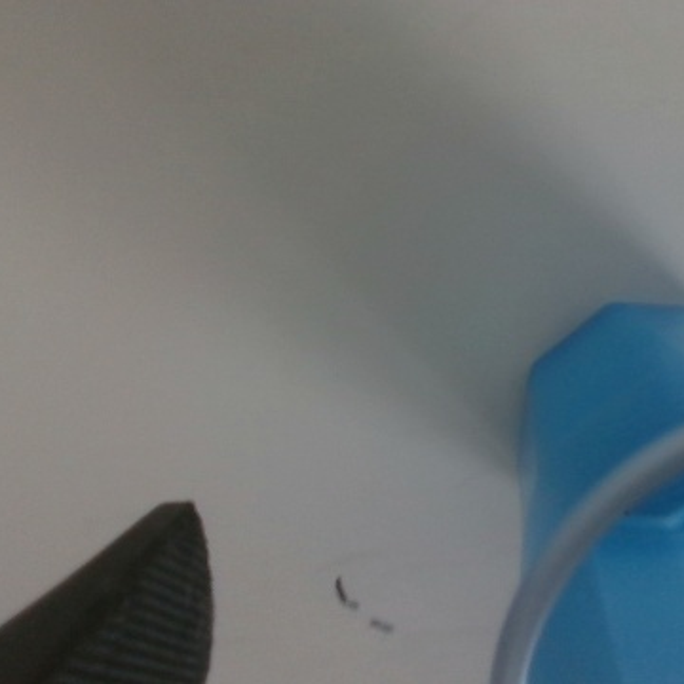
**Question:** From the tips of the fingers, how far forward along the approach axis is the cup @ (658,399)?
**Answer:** 0.053 metres

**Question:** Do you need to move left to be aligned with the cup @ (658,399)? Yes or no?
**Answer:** no

